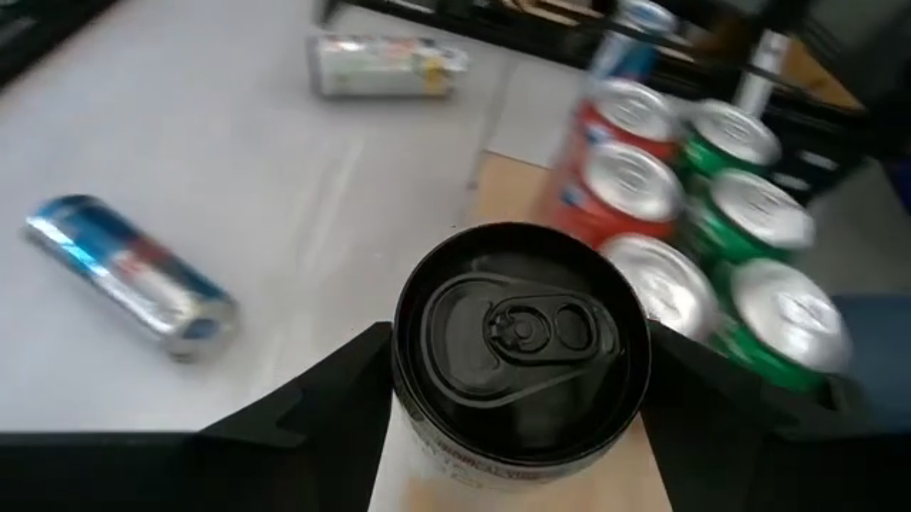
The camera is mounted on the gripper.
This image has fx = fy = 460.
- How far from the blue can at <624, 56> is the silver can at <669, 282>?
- Somewhere around 33.1 centimetres.
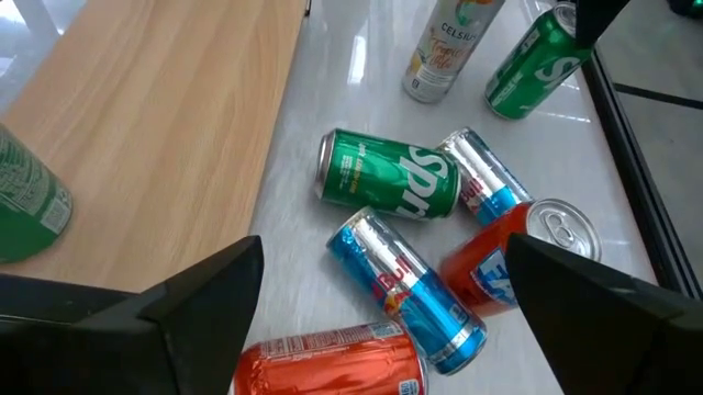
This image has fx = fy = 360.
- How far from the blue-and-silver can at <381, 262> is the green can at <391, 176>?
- Somewhere around 7.1 centimetres.
